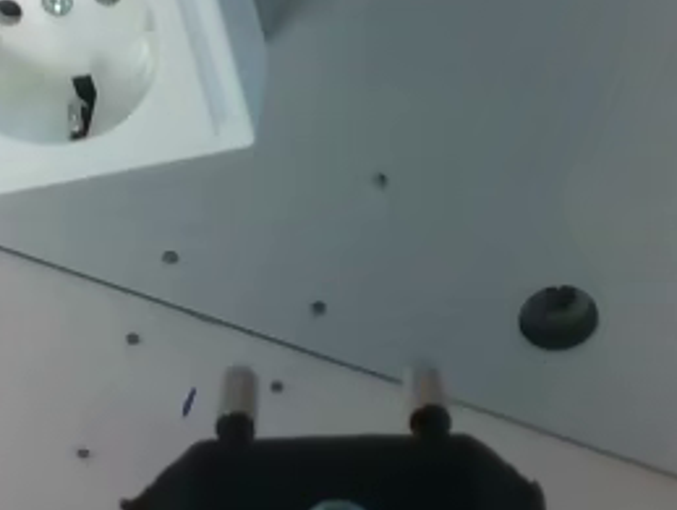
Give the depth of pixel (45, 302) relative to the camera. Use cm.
Around 36.2 centimetres.
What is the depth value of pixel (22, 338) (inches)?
Depth: 14.4 inches.
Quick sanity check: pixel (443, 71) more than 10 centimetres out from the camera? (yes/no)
Yes
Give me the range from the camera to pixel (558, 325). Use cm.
Somewhere near 36.7 centimetres.
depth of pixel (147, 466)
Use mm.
The depth is 387 millimetres.
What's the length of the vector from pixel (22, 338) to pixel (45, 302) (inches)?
0.5 inches
